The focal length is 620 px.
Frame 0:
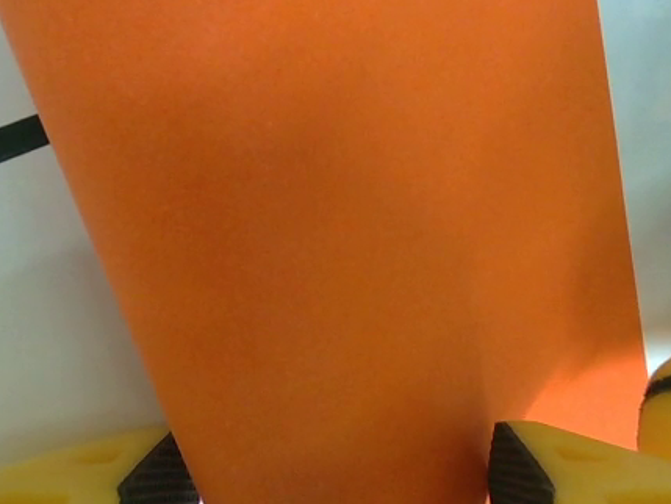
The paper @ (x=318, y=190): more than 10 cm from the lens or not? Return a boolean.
false
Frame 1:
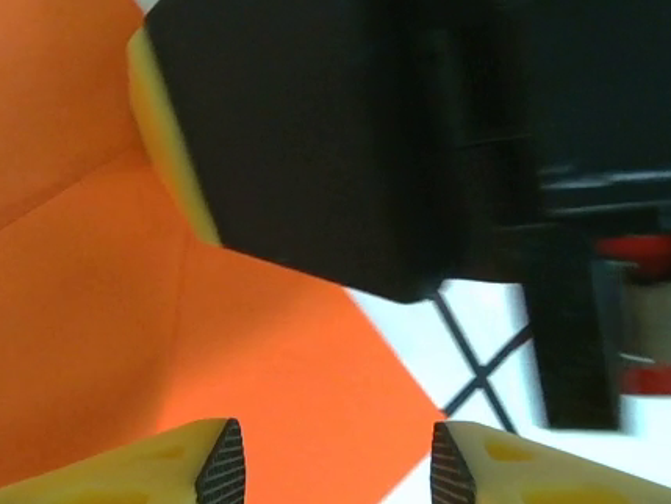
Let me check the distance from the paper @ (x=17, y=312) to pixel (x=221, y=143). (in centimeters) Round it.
6 cm
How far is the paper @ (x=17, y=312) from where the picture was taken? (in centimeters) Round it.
12 cm
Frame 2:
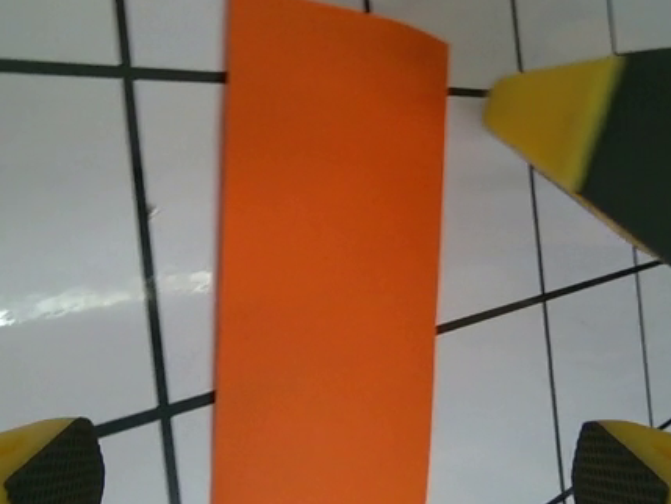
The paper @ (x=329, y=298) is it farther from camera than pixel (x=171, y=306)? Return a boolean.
true
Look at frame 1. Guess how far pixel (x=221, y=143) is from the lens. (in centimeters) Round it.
9 cm
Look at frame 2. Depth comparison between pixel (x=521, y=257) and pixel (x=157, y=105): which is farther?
pixel (x=521, y=257)
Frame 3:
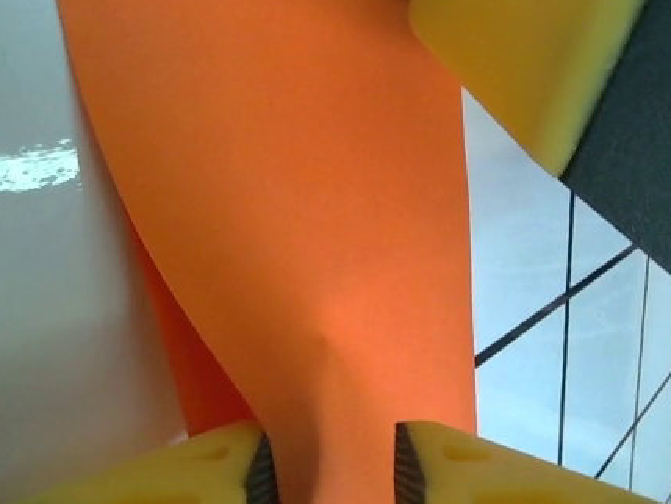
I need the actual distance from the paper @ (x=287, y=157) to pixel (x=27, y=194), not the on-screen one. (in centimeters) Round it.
4 cm
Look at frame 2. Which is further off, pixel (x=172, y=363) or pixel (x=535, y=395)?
pixel (x=535, y=395)
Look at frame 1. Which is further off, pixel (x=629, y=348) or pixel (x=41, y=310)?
pixel (x=41, y=310)
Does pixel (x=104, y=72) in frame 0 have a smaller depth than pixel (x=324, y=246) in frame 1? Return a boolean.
true
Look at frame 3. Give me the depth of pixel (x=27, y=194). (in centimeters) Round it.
8 cm
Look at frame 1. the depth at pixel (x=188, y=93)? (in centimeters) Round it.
9 cm
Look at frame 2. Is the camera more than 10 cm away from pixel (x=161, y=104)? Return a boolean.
true
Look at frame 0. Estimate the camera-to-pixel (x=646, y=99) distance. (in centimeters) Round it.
11 cm
